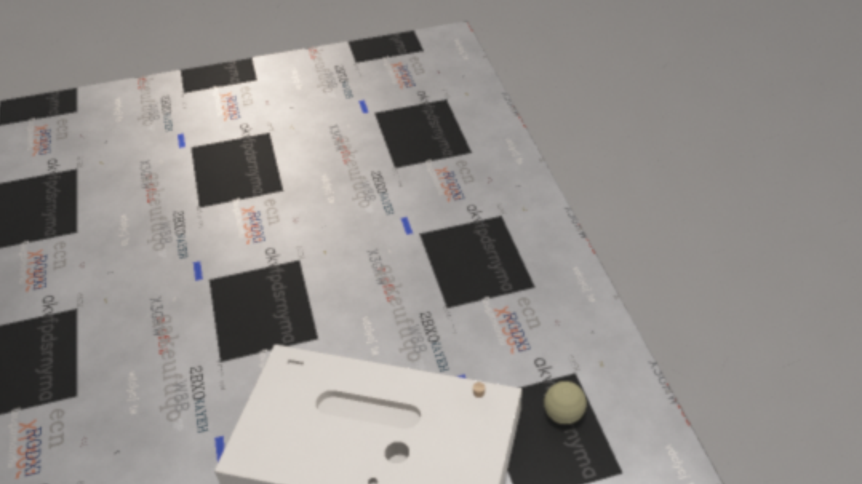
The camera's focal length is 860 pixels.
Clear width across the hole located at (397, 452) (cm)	1.8
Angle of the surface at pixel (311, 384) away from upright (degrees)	90
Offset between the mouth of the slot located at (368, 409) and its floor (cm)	0.9
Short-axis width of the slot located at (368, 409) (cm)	2.2
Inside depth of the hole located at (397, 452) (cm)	1.9
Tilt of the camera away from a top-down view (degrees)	45
